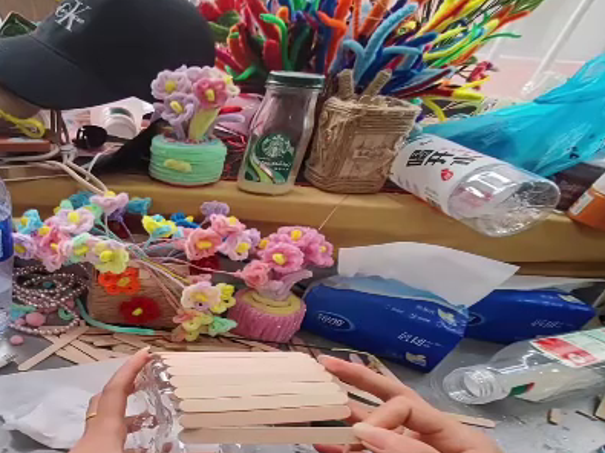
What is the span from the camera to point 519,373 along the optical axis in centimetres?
45.1

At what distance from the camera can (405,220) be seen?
52.7cm

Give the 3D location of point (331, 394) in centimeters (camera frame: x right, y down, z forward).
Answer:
(1.8, 11.4, 25.0)

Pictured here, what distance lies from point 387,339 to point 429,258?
10.1cm

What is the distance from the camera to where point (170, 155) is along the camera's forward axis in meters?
0.462

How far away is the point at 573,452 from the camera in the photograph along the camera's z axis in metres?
0.425

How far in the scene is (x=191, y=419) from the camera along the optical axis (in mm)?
206

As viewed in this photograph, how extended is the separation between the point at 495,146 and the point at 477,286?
0.217m

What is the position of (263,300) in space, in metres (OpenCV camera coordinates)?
(-0.032, 0.087, 0.454)

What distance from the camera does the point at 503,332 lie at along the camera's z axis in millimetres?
559

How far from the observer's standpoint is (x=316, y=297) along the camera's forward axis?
491 millimetres

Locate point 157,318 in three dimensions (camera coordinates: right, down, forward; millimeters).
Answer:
(-129, 108, 434)

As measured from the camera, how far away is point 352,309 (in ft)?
1.576

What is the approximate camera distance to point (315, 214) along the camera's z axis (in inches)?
19.33

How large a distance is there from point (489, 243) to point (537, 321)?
11.3cm

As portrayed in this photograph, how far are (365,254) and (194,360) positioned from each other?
28.1 centimetres
